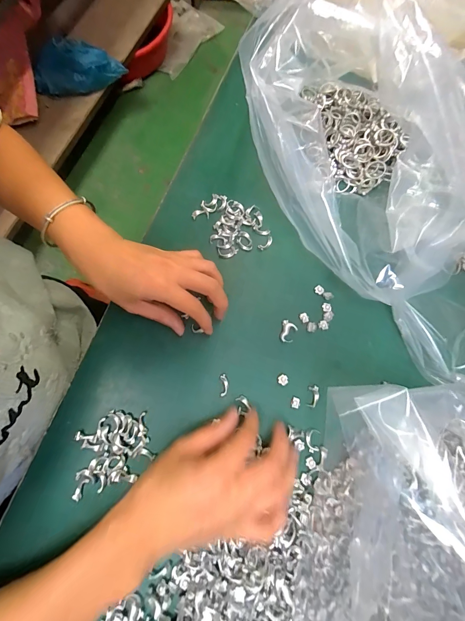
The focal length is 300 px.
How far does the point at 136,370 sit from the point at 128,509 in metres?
0.114

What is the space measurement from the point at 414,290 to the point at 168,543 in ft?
0.852

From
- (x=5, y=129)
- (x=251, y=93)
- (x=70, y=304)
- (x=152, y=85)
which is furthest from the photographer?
(x=152, y=85)

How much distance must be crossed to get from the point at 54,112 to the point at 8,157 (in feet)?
2.863

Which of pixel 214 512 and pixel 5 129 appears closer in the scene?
pixel 214 512

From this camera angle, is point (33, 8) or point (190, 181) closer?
point (190, 181)

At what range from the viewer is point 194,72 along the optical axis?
42.10 inches

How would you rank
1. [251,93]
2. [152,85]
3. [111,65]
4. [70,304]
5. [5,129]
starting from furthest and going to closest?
[152,85]
[111,65]
[70,304]
[5,129]
[251,93]

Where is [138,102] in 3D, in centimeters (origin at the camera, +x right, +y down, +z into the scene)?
(-38.8, -87.3, 108.6)

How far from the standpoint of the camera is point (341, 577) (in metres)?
0.307

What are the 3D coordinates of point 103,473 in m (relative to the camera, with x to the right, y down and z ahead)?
(-0.119, 0.137, 0.303)

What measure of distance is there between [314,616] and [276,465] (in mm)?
128

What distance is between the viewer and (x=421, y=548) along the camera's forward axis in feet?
0.977

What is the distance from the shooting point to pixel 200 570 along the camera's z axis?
301 mm

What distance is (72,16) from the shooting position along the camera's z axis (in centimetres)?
85.9

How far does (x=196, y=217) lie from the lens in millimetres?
331

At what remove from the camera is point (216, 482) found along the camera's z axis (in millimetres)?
248

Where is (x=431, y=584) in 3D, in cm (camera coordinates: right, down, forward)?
(15.1, 20.0, 29.3)

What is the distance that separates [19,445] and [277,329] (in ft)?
0.829

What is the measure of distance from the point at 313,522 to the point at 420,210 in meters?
0.275

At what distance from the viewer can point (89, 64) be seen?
759mm

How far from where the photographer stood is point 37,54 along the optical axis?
79.1cm

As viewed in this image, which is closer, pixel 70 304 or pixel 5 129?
pixel 5 129
